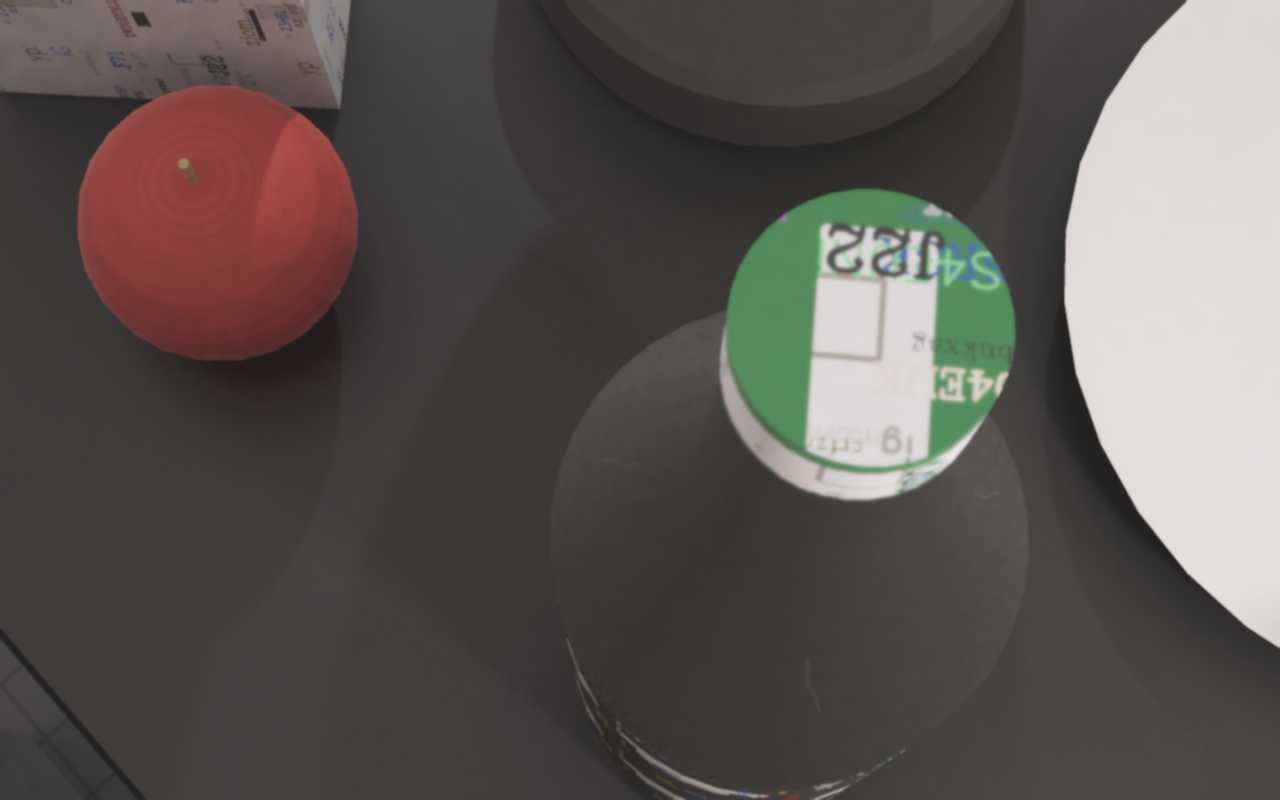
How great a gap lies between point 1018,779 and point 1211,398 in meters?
0.107

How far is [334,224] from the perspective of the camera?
485 millimetres

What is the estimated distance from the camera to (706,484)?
0.267m

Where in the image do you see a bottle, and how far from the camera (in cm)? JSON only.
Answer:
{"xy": [798, 513], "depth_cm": 23.9}

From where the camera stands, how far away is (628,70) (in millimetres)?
517

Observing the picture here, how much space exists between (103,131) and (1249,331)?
0.303 m

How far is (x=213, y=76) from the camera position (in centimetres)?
52.3

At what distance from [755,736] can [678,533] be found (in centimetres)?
4.2

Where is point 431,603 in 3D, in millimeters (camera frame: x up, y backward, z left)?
(-51, -507, 52)

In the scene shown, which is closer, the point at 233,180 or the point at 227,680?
the point at 233,180

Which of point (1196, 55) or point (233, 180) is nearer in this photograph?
point (233, 180)

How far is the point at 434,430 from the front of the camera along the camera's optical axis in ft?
1.701

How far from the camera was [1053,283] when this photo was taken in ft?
1.735

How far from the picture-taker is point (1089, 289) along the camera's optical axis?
50.7 centimetres

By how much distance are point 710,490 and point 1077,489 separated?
270mm

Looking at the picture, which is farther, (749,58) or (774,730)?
(749,58)

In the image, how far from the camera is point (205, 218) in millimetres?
468

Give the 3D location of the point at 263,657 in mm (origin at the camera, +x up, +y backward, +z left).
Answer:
(-64, -504, 93)
